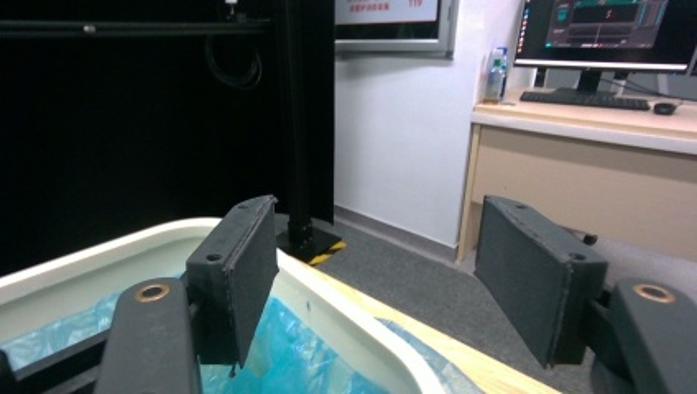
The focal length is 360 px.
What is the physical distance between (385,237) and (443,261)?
337 millimetres

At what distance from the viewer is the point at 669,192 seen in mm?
1096

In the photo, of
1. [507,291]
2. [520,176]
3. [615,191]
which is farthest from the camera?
[520,176]

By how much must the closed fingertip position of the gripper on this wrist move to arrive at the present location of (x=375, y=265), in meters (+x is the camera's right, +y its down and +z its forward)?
(0.124, 0.318, 1.577)

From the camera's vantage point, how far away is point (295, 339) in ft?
0.52

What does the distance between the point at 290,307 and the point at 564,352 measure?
118mm

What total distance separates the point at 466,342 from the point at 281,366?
4.187 ft

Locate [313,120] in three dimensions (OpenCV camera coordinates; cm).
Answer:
(-15.1, -33.5, 157.5)

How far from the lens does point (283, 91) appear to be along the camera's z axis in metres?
1.50

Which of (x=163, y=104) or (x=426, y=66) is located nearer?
(x=163, y=104)

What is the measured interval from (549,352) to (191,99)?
1.48 meters

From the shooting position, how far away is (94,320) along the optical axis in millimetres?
165

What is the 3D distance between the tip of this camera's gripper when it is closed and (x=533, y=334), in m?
0.05

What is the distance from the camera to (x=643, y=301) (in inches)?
2.40

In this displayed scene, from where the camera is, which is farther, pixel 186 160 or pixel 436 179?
pixel 436 179

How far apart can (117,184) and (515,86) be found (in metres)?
1.74

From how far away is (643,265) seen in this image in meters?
1.60

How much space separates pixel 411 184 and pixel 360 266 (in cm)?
45.6

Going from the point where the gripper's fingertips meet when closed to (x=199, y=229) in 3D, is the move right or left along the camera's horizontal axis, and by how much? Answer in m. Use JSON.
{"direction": "left", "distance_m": 0.085}

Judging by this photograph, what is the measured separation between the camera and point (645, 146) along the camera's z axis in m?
1.08

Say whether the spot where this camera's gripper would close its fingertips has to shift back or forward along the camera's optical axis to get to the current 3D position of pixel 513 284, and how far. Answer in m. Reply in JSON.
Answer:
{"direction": "back", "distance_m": 0.025}

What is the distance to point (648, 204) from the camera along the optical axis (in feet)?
3.76

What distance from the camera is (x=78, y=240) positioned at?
120.1cm

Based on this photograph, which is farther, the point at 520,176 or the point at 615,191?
the point at 520,176

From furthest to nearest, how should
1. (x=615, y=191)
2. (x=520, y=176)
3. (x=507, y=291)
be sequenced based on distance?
(x=520, y=176) → (x=615, y=191) → (x=507, y=291)

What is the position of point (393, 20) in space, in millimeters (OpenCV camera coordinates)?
(186, -708, 1427)

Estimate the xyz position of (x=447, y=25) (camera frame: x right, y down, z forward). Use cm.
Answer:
(37.1, -63.3, 131.1)
